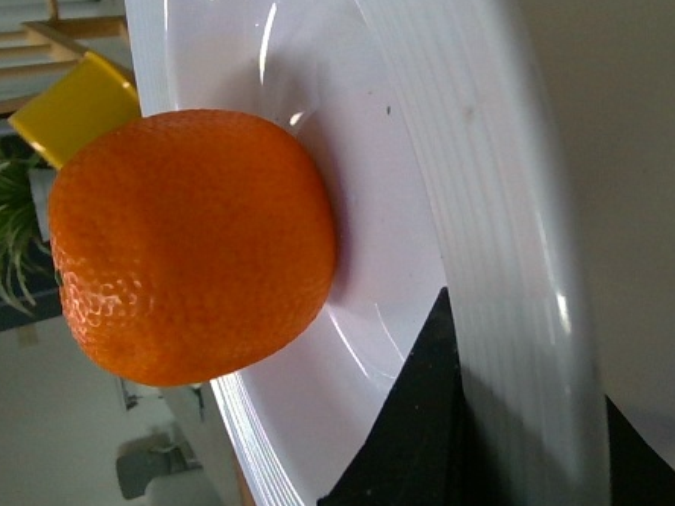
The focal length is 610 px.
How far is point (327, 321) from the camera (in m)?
0.178
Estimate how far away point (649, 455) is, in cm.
6.6
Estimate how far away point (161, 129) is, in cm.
14.1
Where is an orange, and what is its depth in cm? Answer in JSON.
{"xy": [192, 225], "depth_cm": 13.0}
